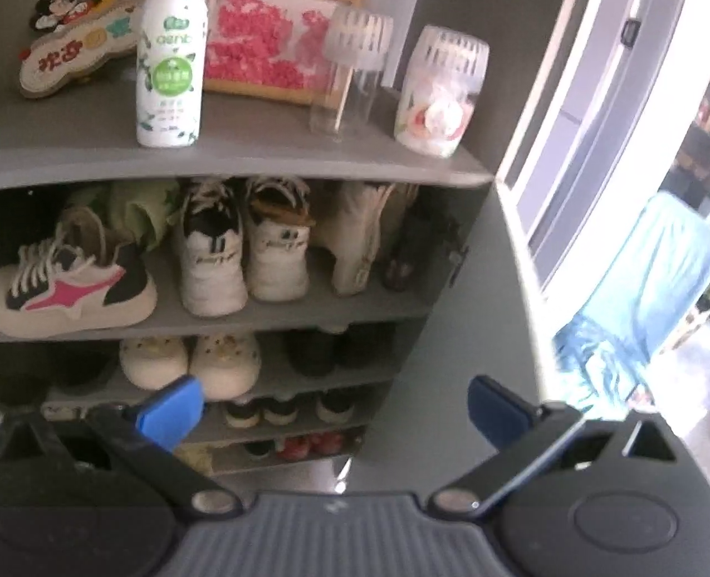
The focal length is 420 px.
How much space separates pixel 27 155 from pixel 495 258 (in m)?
0.533

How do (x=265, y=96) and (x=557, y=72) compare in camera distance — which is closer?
(x=557, y=72)

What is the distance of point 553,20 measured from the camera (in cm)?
34.5

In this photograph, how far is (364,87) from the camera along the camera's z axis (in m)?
0.409

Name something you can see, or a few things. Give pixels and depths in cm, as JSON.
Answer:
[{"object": "pink star", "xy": [69, 291], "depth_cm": 39.9}, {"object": "spray bottle", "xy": [172, 54], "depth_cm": 29.8}, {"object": "cartoon plaque", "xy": [78, 45], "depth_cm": 40.4}, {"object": "grey shoe cabinet", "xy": [186, 169], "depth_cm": 35.5}, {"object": "blue cloth", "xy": [637, 293], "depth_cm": 110.2}]

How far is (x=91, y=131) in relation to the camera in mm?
362

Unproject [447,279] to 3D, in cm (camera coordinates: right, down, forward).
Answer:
(13.3, -1.3, 58.4)

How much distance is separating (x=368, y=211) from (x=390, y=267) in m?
0.121

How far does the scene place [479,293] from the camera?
494 millimetres

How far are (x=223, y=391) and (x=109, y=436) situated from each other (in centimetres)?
55.4

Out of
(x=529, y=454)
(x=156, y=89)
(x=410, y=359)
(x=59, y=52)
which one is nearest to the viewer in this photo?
(x=529, y=454)

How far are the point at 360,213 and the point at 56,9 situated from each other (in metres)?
0.571

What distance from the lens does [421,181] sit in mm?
456

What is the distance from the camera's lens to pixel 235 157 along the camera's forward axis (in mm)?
373

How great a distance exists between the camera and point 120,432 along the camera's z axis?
77 millimetres

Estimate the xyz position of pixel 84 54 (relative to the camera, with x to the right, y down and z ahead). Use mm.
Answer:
(-367, -323, 408)

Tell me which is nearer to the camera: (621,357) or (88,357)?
(88,357)

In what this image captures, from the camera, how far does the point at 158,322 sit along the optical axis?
493 millimetres
